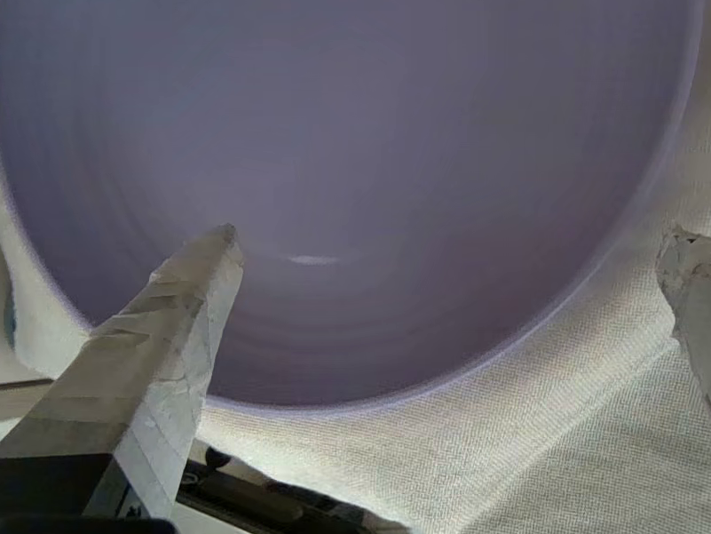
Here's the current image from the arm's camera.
Report the depth value at the plate at (335, 131).
(A) 33.7 cm
(B) 16.8 cm
(C) 67.6 cm
(D) 8.4 cm
Answer:
(B)
Checking: how far is pixel (572, 303) from my camera right now?
(A) 24.3 cm
(B) 13.7 cm
Answer:
(B)
Tell me the distance from the viewpoint to pixel (215, 58).
(A) 28.8 cm
(B) 44.8 cm
(C) 18.5 cm
Answer:
(C)
Is the gap between the camera and pixel (492, 262) smaller than 20 cm?
(A) No
(B) Yes
Answer:
(B)
How much distance separates the camera from pixel (329, 205)?
(A) 10.5 cm
(B) 16.7 cm
(C) 6.5 cm
Answer:
(B)
